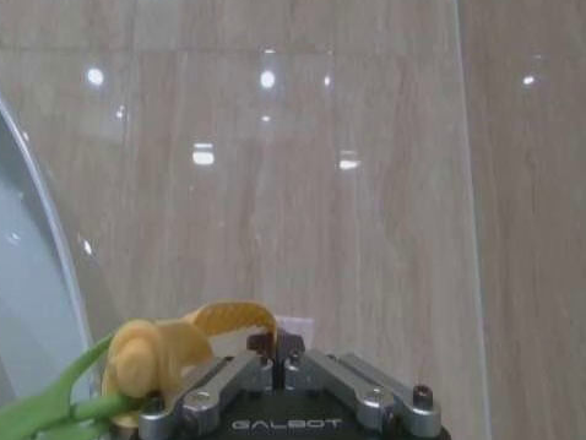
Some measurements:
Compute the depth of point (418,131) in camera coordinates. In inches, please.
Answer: about 22.3 inches
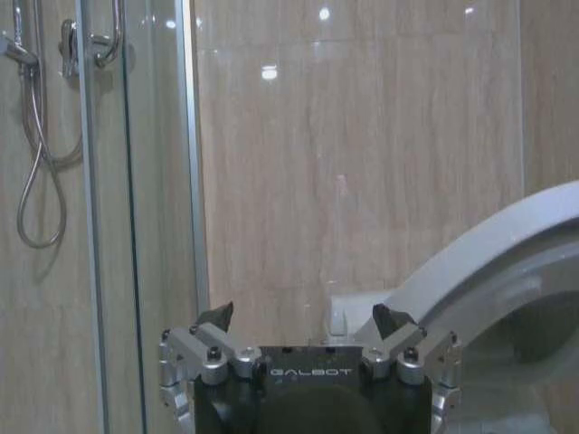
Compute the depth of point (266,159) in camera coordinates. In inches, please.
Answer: about 36.5 inches
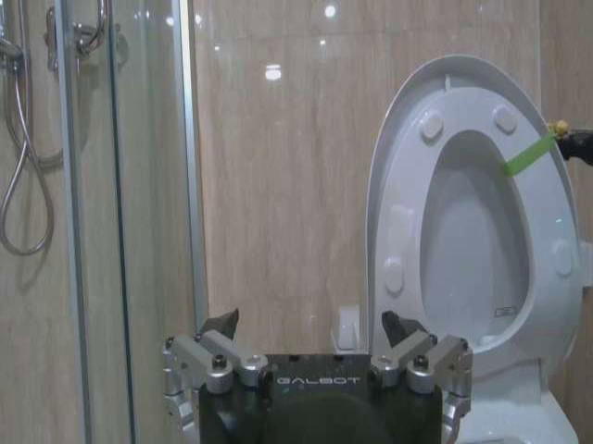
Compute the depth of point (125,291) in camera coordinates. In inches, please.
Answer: about 18.1 inches
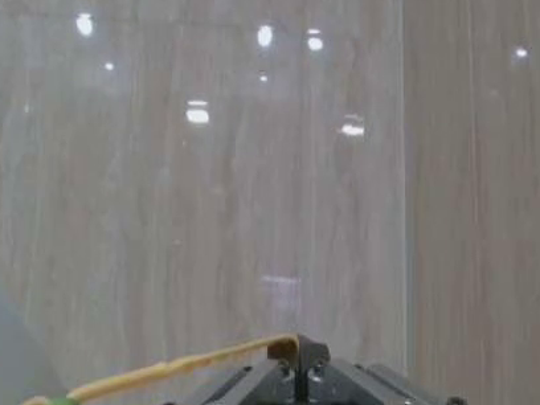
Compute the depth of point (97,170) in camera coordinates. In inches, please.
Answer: about 28.5 inches
